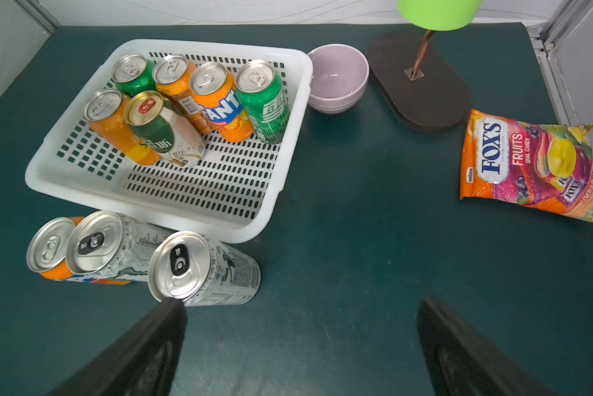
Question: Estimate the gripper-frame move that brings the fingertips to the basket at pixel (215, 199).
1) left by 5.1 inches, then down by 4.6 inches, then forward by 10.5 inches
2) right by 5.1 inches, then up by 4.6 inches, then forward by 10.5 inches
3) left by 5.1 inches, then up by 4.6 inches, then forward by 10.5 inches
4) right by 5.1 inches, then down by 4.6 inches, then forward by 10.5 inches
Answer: 1)

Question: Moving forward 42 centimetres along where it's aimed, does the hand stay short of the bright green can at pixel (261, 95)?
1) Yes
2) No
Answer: 2)

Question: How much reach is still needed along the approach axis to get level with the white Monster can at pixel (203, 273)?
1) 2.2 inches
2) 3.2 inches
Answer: 2)

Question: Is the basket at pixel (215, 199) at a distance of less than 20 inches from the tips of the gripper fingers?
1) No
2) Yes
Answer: 2)

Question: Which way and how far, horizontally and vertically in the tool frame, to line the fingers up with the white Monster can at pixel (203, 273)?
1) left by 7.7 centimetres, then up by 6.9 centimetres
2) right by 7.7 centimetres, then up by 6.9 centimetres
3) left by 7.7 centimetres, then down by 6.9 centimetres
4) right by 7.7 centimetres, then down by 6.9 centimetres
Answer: 3)

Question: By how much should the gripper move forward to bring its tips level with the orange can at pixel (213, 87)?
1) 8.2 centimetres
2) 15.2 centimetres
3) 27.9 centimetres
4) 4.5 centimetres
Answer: 3)

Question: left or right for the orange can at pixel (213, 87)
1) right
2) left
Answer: 2)

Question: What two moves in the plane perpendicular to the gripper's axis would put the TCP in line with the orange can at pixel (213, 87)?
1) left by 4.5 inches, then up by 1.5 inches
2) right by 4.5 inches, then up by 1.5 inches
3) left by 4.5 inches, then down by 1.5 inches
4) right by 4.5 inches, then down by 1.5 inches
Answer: 1)

